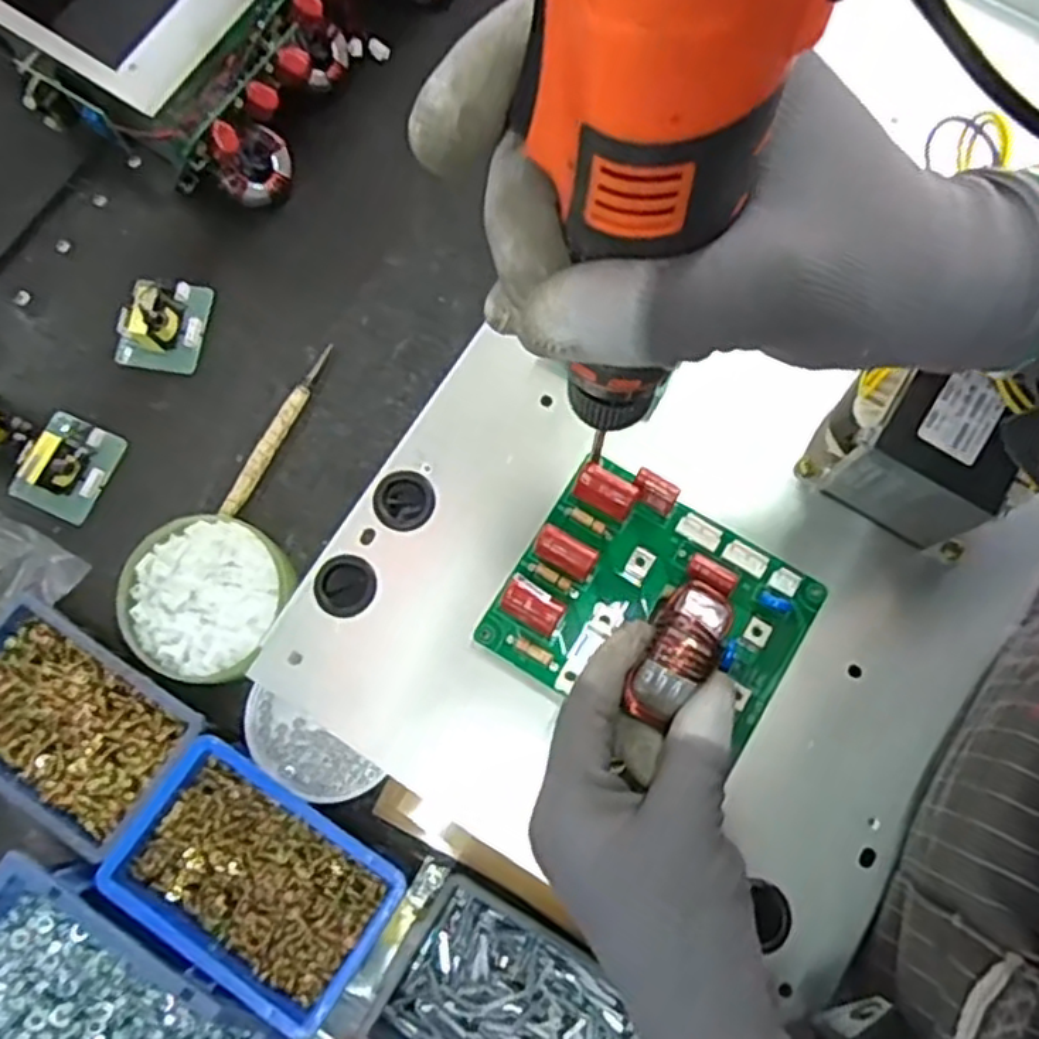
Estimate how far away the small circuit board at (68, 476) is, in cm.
55.6
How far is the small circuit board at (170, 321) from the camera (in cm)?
57.3
